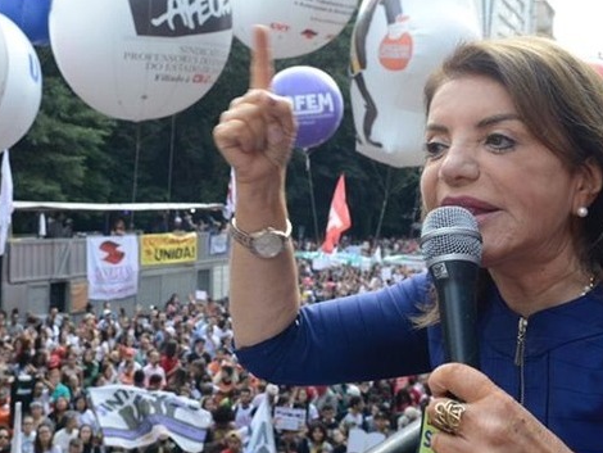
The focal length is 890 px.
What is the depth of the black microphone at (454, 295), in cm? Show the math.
Edge pixels: (451, 206), (451, 361)
Physical size across the view ~ 18.3 cm
Size in pixels = 361 - 206 = 155 px
Distance = focal length * physical size / size in pixels = 890 * 18.3 / 155 = 105.1 cm
